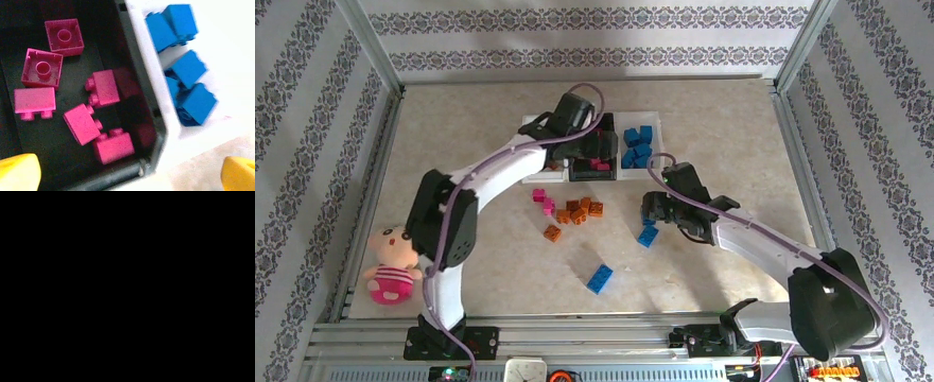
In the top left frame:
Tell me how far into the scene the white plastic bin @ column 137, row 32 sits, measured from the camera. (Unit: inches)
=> 6.5in
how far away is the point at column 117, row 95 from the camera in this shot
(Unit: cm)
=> 19.7cm
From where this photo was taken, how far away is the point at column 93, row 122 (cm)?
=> 18.5cm
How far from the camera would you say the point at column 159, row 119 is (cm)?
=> 15.8cm
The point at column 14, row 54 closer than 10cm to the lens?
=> no
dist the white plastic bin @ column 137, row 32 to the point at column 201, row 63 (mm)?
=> 107mm
